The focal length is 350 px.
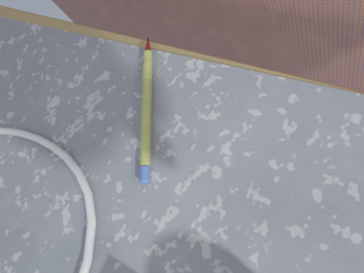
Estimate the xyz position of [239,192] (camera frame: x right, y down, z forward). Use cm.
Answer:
(3.5, 3.4, 21.3)

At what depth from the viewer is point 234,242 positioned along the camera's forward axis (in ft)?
0.667

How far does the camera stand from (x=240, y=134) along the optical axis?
0.744 feet

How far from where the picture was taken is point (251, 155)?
0.219 meters

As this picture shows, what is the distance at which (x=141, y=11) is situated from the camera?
99.3cm

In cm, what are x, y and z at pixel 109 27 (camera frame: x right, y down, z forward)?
(-24.6, -37.1, 121.1)

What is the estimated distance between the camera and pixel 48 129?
29.2cm

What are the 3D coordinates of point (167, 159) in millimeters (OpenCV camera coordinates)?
(-10, 16, 240)

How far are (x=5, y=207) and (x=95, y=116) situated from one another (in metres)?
0.098

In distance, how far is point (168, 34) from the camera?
1051 mm

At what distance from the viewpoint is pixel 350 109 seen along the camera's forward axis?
206 mm

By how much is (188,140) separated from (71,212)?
98 mm

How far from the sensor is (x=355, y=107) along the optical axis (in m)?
0.205

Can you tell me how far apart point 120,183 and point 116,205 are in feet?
0.051

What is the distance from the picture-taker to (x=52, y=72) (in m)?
0.316
